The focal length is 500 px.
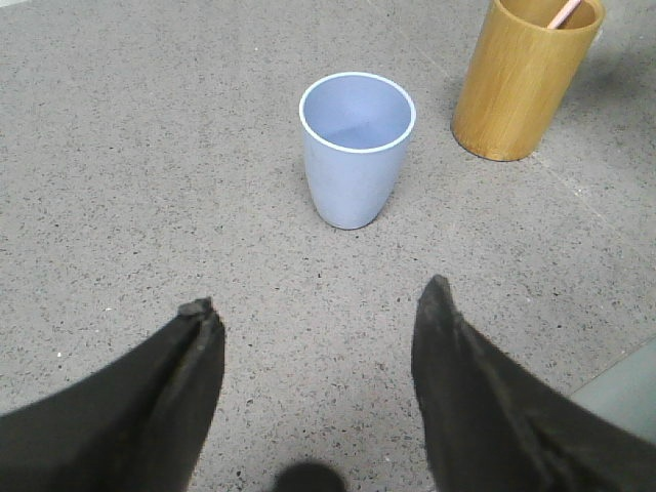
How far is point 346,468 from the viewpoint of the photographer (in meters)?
0.304

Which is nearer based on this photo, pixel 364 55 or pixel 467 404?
pixel 467 404

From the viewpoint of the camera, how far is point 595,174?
1.478 feet

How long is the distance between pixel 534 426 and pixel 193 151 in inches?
16.57

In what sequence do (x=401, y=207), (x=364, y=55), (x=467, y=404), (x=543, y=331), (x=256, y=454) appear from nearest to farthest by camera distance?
1. (x=467, y=404)
2. (x=256, y=454)
3. (x=543, y=331)
4. (x=401, y=207)
5. (x=364, y=55)

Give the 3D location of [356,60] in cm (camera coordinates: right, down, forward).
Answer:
(2.9, -17.3, 53.7)

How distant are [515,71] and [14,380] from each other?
412mm

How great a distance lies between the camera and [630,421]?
1.071 ft

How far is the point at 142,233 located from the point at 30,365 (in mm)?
119

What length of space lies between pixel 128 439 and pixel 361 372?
0.923 ft

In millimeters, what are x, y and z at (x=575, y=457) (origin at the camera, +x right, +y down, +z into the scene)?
(31, 29, 64)

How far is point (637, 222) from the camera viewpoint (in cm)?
42.0

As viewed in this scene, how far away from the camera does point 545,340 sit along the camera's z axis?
1.170 ft

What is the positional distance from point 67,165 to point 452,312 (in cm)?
42.6

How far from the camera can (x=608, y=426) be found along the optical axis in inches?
2.79

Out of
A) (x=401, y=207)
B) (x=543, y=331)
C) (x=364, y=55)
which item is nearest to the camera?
(x=543, y=331)

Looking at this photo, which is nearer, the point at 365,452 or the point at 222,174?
the point at 365,452

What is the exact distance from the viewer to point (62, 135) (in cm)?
45.9

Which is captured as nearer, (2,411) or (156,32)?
(2,411)

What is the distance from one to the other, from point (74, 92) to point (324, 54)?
9.98 inches

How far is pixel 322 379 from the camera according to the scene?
0.335 metres

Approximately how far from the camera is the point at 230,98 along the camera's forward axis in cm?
49.5

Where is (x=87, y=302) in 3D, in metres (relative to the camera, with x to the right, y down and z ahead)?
(-0.173, 0.057, 0.363)
